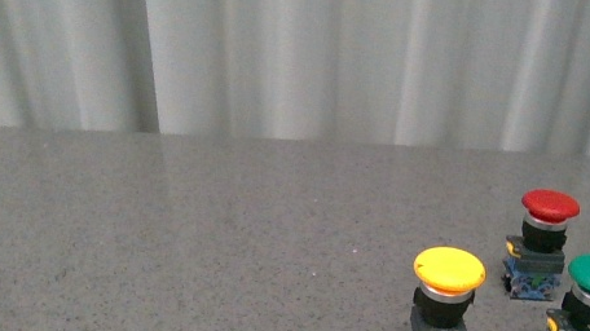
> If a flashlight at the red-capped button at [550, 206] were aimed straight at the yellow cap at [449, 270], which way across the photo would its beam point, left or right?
Left
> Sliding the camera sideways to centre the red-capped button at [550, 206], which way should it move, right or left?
Right
